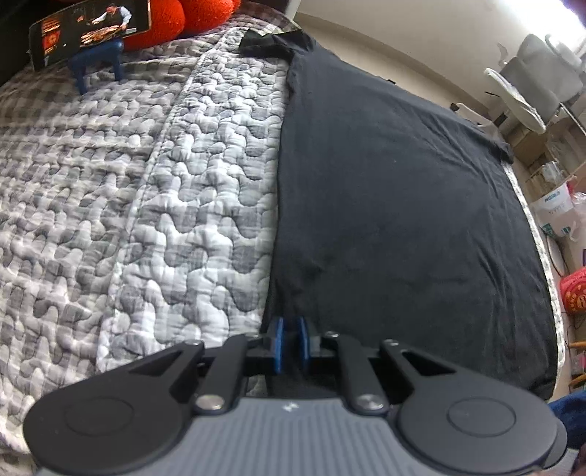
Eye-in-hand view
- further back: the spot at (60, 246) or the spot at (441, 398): The spot at (60, 246).
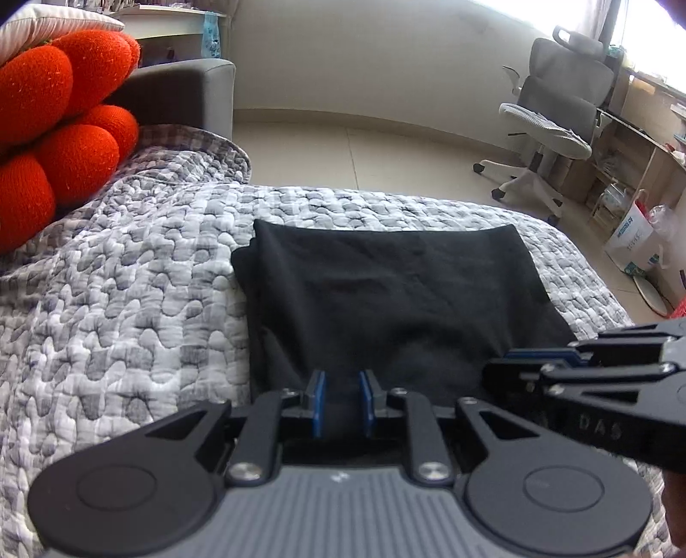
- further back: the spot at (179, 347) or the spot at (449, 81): The spot at (449, 81).
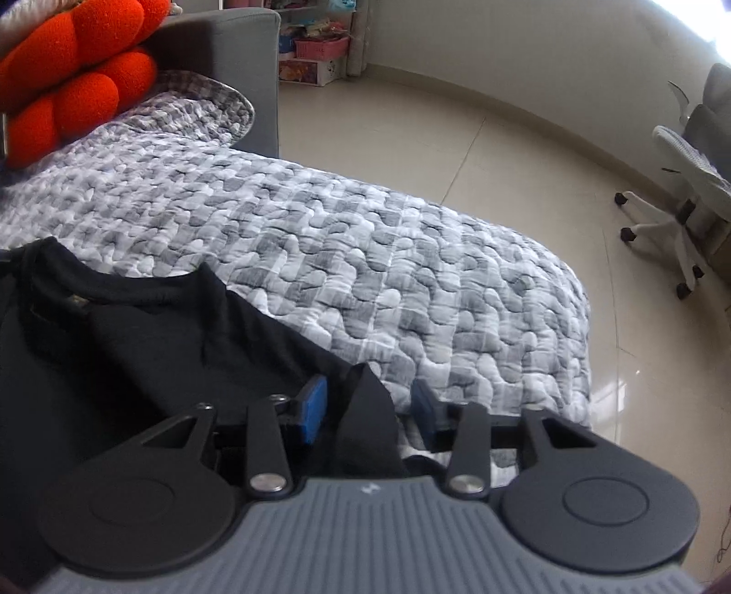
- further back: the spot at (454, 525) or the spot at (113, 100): The spot at (113, 100).
